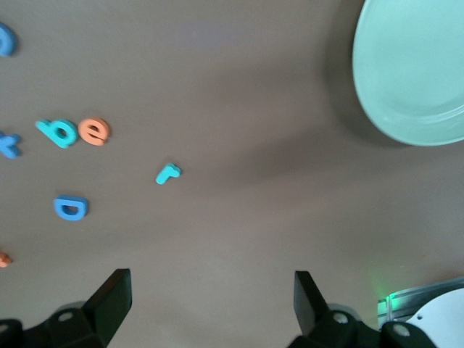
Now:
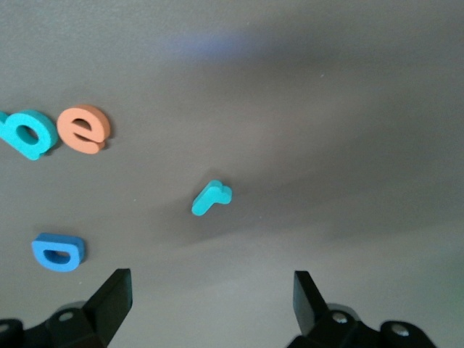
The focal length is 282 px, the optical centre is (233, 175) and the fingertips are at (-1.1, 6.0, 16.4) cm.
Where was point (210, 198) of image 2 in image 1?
[167, 173]
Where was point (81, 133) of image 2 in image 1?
[93, 133]
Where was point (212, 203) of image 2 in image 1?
[168, 176]
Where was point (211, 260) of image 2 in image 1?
[168, 213]
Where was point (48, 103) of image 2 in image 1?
[73, 115]
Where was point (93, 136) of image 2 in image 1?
[100, 135]
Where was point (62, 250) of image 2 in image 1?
[73, 205]
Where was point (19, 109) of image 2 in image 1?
[56, 118]
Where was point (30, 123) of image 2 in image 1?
[63, 127]
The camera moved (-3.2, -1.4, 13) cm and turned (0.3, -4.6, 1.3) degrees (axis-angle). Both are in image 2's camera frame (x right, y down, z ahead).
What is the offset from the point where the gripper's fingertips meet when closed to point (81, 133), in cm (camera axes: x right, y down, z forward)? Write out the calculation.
Match in image 1: (93, 133)
Lens distortion: small
With the camera's turn undone = (93, 133) rotated by (-0.3, 4.6, -1.3) degrees = (119, 139)
Parallax in x = 119 - 81 = 38 px
Pixels from centre = 119 - 233 = -114 px
Depth = (focal length · move right - pixels from centre · move ahead) / parallax = (282 · (-3.2) - (-114) · 13) / 38 = (-902.4 - (-1482)) / 38 = 579.6 / 38 = 15.3 cm
Right of the camera = (x - centre x) · depth / focal length = (81 - 233) · 15.3 / 282 = -8.2 cm
Down from the camera = (y - centre y) · depth / focal length = (133 - 175) · 15.3 / 282 = -2.3 cm
Offset = (right, down, depth) - fingertips = (-8.2, -2.3, 15.3) - (-1.1, 6.0, 16.4) = (-7.1, -8.3, -1.1) cm
Between the fingers? no
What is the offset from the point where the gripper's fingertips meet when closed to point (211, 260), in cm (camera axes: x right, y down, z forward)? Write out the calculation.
Match in image 1: (168, 213)
Lens distortion: small
With the camera's turn undone = (168, 213) rotated by (-0.3, 4.6, -1.3) degrees = (192, 215)
Parallax in y = 215 - 260 = -45 px
Pixels from centre = 215 - 175 = 40 px
Depth = (focal length · move down - pixels from centre · move ahead) / parallax = (282 · (-1.4) - 40 · 13) / (-45) = (-394.8 - 520) / (-45) = -914.8 / (-45) = 20.3 cm
Right of the camera = (x - centre x) · depth / focal length = (211 - 233) · 20.3 / 282 = -1.6 cm
Down from the camera = (y - centre y) · depth / focal length = (260 - 175) · 20.3 / 282 = 6.1 cm
Offset = (right, down, depth) - fingertips = (-1.6, 6.1, 20.3) - (-1.1, 6.0, 16.4) = (-0.5, 0.1, 3.9) cm
Between the fingers? no
